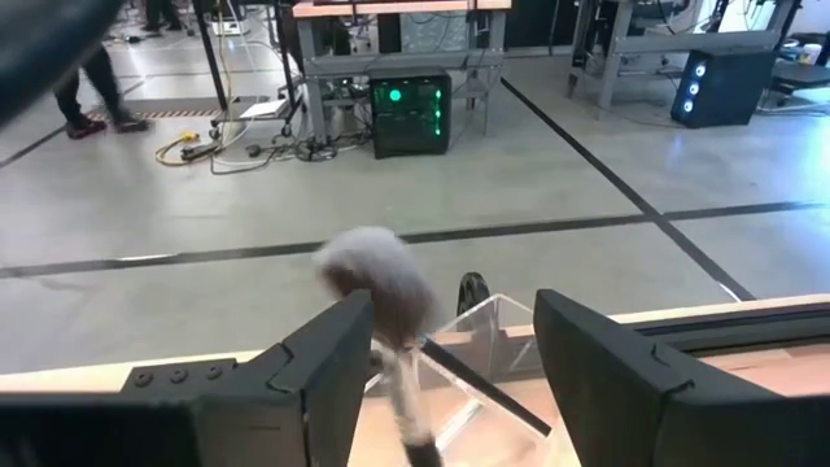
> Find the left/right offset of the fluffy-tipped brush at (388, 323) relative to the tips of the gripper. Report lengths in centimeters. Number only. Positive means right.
-2.1
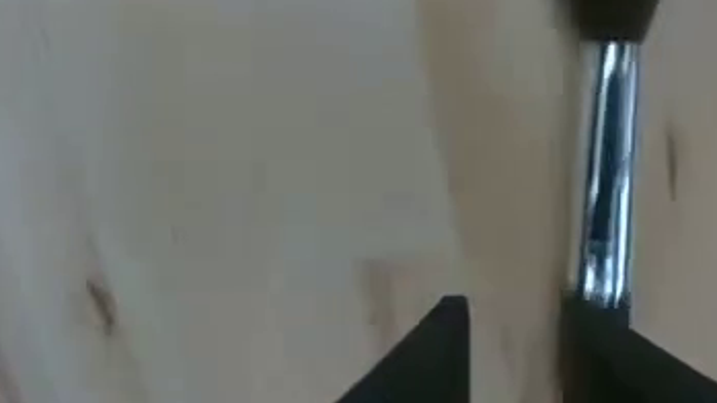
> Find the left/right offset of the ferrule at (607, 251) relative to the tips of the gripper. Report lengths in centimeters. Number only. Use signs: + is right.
2.0
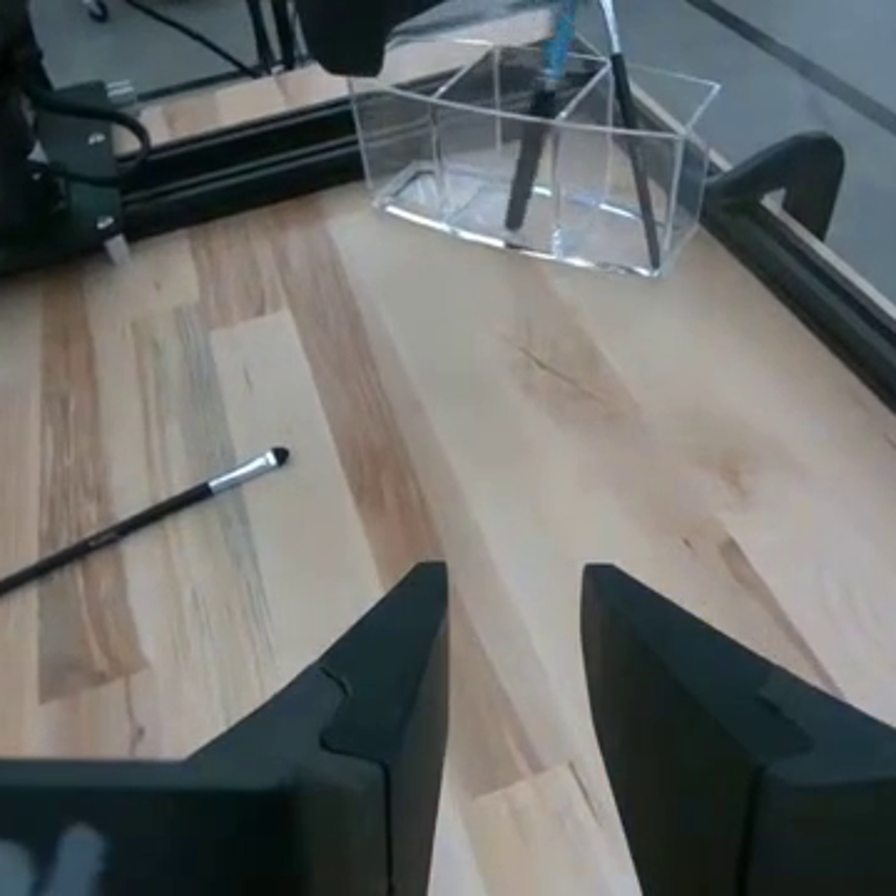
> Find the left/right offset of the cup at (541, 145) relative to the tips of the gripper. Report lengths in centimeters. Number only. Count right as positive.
3.9
